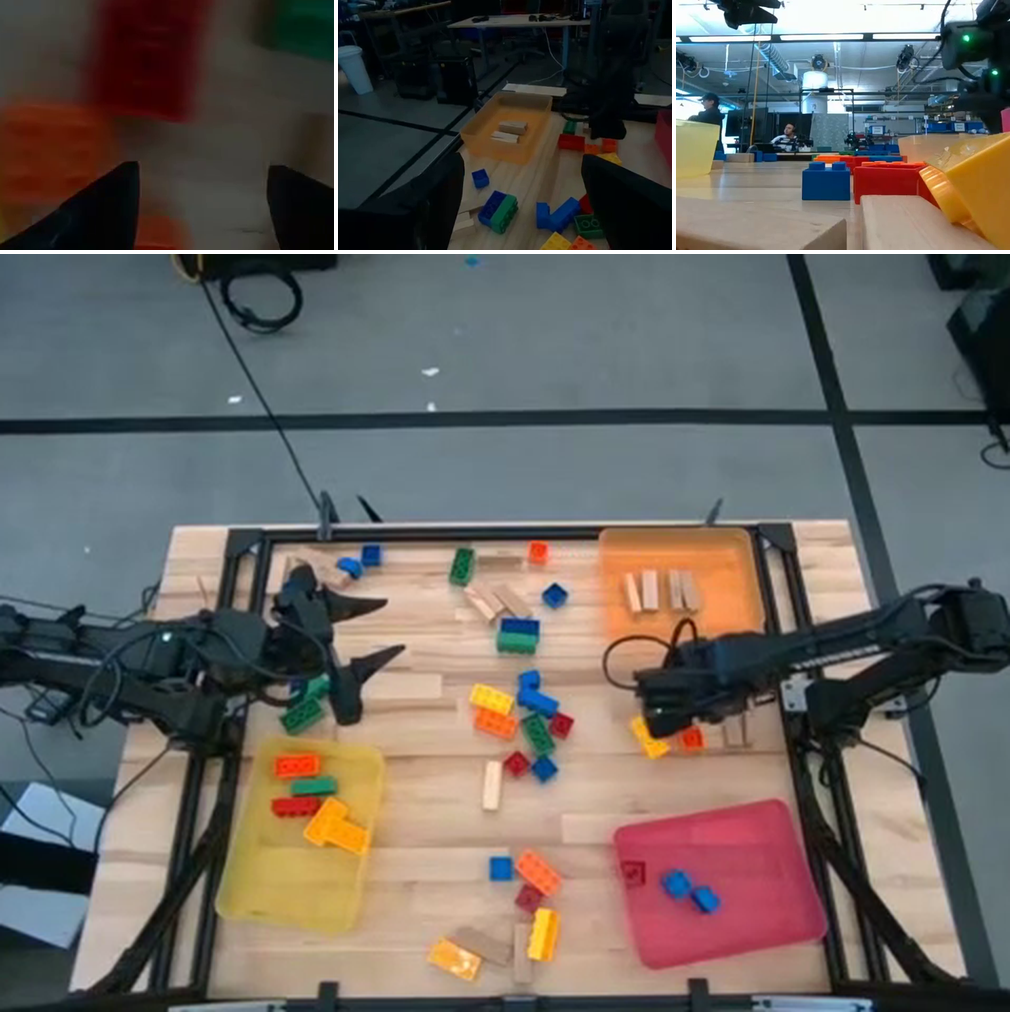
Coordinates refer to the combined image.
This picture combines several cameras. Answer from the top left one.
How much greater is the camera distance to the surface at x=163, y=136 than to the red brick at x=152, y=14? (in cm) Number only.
3.1

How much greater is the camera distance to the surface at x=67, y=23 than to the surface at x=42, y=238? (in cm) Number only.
6.2

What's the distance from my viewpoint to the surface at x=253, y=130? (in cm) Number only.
14.1

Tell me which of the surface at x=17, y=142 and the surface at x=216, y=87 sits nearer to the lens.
surface at x=17, y=142

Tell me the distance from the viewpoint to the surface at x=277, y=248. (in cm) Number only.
15.2

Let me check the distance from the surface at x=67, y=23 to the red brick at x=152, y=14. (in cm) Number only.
3.6

